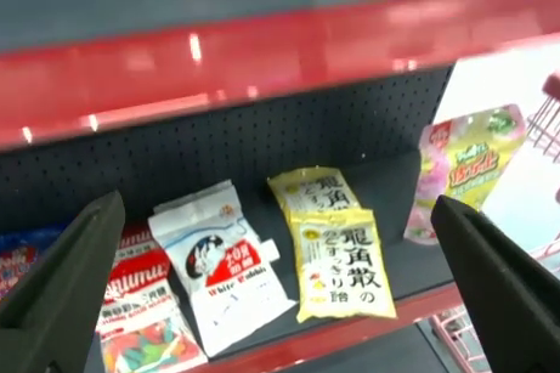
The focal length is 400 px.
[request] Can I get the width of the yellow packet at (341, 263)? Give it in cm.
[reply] 12.1 centimetres
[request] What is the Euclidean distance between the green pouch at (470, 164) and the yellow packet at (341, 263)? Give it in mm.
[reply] 219 millimetres
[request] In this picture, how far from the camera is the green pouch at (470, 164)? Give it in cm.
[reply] 53.6 centimetres
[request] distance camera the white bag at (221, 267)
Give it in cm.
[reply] 54.2 centimetres
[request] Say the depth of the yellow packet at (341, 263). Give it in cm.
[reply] 56.3 centimetres
